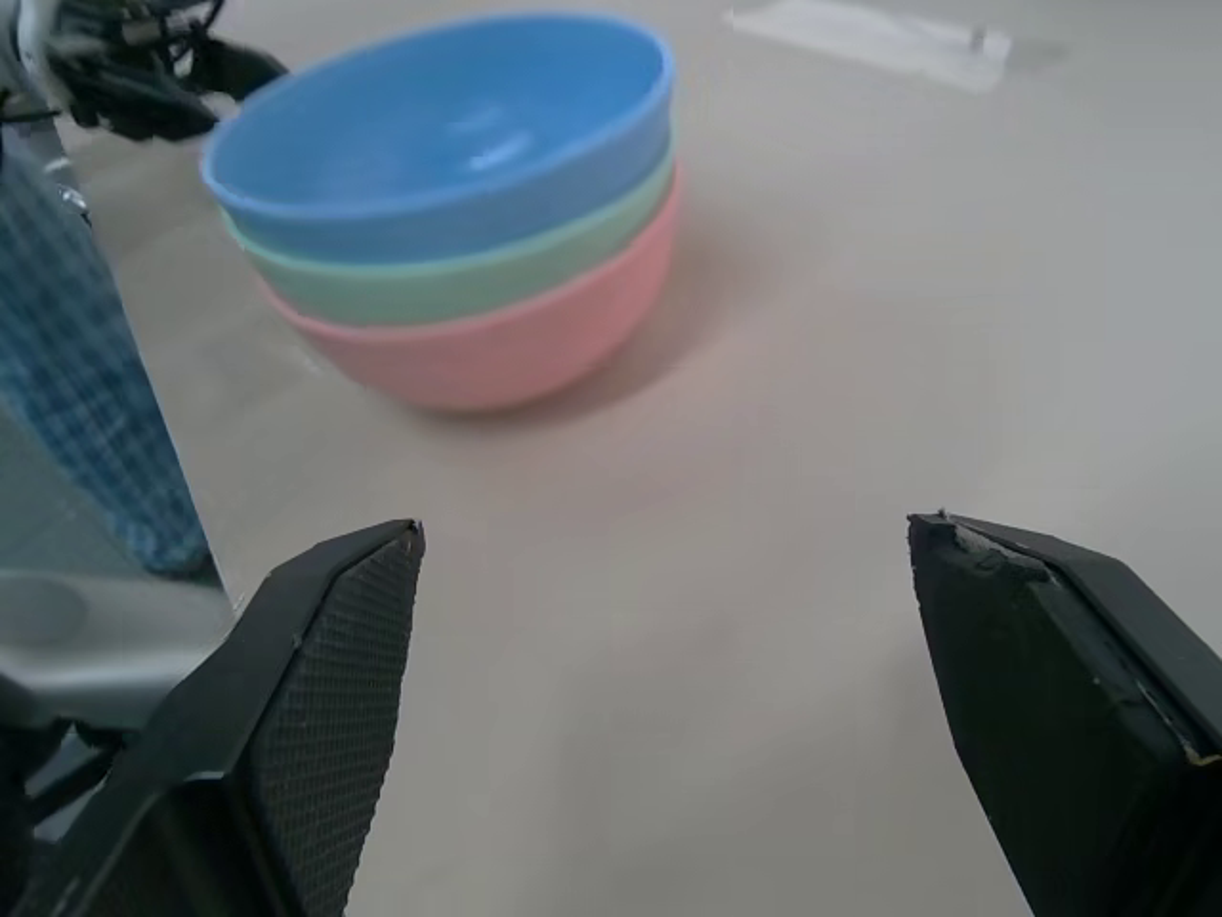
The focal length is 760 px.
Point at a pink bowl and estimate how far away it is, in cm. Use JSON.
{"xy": [501, 346], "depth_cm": 21.7}
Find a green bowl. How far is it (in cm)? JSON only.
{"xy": [459, 268], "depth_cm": 19.5}
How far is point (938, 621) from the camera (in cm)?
9.3
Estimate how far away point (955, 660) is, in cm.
8.7
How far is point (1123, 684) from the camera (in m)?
0.062
